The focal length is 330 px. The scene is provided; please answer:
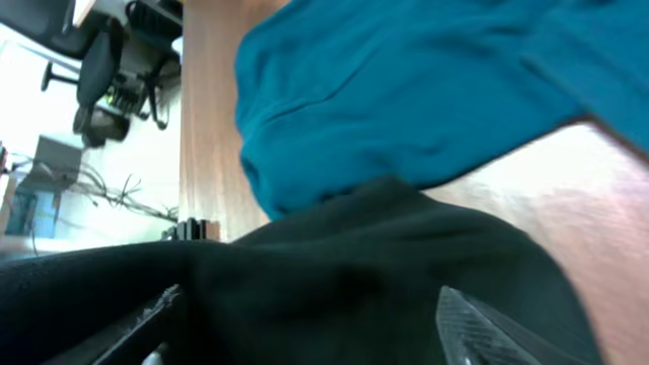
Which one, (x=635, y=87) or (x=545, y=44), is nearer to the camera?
(x=635, y=87)

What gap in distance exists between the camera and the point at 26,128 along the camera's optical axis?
2.44 metres

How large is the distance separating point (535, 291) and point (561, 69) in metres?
0.12

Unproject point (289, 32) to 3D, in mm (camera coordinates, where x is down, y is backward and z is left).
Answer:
(-145, -321, 31)

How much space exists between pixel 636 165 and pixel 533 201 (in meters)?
0.04

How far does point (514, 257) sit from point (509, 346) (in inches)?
4.87

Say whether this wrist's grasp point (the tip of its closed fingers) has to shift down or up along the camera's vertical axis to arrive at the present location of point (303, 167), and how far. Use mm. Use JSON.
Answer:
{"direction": "up", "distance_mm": 45}

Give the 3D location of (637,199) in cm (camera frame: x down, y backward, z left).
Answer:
(0.8, -15.3, -14.8)

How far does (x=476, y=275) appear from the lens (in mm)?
173

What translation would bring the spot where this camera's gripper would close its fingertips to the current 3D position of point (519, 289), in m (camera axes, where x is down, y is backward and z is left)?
(0.019, -0.069, -0.100)

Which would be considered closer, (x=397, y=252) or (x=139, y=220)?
(x=397, y=252)

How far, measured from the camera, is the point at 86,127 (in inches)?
92.53

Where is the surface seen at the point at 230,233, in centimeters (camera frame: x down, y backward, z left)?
(5.2, -32.8, 9.0)

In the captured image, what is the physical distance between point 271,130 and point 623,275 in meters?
0.23

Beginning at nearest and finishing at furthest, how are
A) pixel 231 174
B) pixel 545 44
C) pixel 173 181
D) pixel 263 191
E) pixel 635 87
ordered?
pixel 635 87, pixel 545 44, pixel 263 191, pixel 231 174, pixel 173 181

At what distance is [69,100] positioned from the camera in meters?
2.45

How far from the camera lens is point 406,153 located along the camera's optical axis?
8.61 inches

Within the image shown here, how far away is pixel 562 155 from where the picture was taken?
0.573 feet

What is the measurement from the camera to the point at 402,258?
0.18 meters

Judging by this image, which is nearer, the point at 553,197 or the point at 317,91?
the point at 553,197

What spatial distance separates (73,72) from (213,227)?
255.4 centimetres

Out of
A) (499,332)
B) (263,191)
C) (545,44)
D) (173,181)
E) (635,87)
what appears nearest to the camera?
(499,332)

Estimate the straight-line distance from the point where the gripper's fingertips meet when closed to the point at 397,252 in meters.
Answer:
0.09

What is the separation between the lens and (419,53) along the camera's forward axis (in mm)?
231

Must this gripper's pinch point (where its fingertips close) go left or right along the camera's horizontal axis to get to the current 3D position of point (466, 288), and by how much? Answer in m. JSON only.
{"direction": "right", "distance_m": 0.077}

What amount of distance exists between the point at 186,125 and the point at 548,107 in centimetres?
40.2

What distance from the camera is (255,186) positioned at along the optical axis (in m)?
0.27
